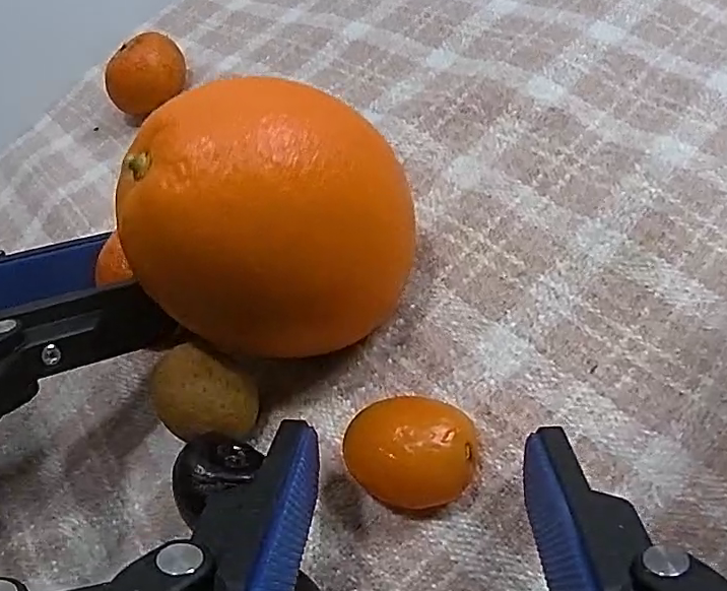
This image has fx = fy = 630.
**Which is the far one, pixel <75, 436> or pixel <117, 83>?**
pixel <117, 83>

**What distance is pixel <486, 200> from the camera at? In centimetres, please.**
17.3 cm

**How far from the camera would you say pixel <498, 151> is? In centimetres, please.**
18.2 cm

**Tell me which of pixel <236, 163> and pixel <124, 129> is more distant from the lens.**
pixel <124, 129>

